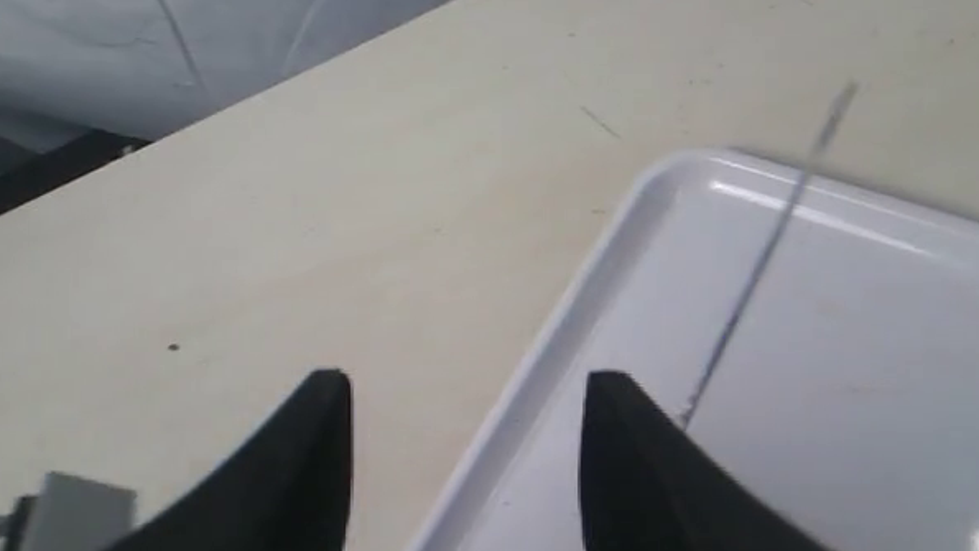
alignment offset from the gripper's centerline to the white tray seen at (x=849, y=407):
13.2 cm right, then 8.9 cm down.
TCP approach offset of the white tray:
13.7 cm.
